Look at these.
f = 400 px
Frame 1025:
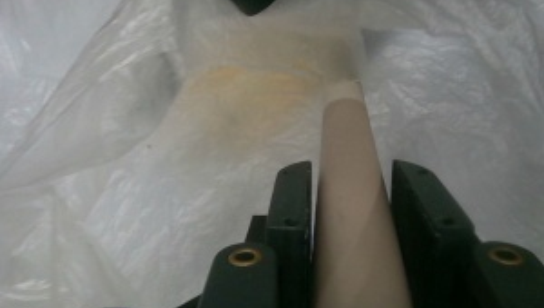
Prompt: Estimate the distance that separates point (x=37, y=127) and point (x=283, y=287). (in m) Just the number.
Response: 0.200

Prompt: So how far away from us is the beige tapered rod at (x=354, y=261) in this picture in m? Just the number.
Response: 0.074

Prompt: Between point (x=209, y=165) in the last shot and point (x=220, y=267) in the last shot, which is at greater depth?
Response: point (x=209, y=165) in the last shot

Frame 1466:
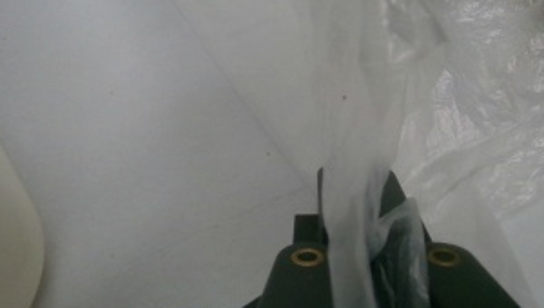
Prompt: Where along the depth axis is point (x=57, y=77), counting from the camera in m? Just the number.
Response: 0.145

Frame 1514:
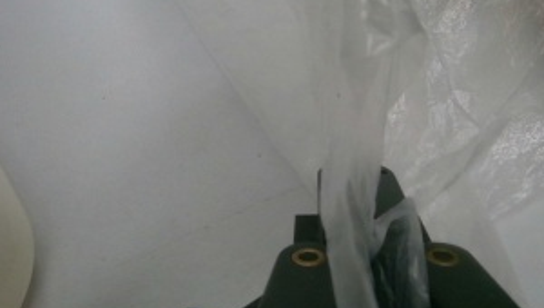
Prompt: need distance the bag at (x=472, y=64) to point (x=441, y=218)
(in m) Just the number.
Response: 0.064

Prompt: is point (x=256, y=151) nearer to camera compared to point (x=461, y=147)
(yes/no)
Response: no

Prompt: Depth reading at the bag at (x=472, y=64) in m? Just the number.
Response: 0.126

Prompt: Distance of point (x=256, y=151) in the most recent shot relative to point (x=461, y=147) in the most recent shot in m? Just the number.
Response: 0.061

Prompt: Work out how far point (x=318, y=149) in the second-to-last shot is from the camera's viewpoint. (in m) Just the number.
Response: 0.105

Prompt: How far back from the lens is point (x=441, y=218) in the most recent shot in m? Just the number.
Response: 0.090

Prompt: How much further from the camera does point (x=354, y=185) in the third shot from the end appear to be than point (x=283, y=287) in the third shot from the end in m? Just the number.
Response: 0.022

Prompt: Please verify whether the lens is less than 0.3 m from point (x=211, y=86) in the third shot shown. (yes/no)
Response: yes

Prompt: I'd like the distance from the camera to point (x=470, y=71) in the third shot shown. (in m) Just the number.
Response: 0.123

